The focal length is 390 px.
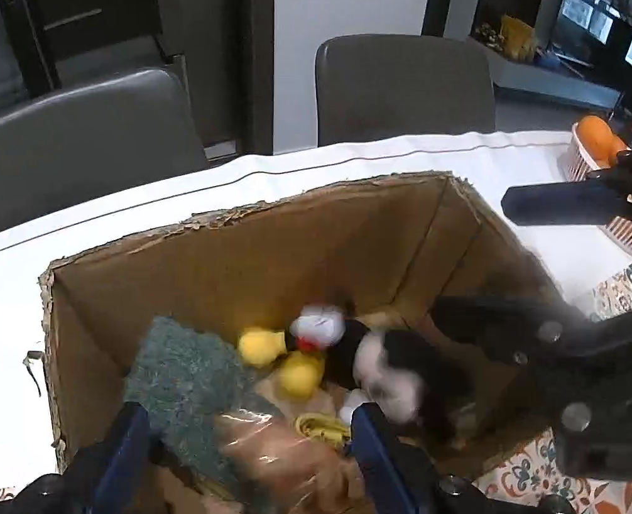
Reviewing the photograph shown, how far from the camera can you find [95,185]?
39.0 centimetres

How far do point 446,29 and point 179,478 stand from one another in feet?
10.023

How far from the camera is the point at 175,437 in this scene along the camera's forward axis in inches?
7.02

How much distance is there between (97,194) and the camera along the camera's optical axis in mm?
396

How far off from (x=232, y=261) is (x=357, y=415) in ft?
0.370

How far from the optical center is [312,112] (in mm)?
1398

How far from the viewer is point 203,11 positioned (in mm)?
1133

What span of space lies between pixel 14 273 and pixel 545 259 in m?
0.593

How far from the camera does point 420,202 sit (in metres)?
0.229

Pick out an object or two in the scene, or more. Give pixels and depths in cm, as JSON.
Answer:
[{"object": "teal fuzzy cloth", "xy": [185, 380], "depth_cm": 18.9}, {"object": "open cardboard box", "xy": [254, 235], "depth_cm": 19.0}]

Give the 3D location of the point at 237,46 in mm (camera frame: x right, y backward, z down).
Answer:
(-258, -1283, -804)

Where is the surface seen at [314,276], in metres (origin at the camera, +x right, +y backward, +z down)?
(-0.001, -0.240, 0.012)

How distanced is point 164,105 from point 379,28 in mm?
1134

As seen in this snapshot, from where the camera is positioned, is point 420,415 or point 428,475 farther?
point 420,415

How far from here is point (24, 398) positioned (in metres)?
0.235

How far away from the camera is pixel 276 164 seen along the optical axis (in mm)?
438

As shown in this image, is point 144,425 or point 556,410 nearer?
point 556,410

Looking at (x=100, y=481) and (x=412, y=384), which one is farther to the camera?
(x=412, y=384)
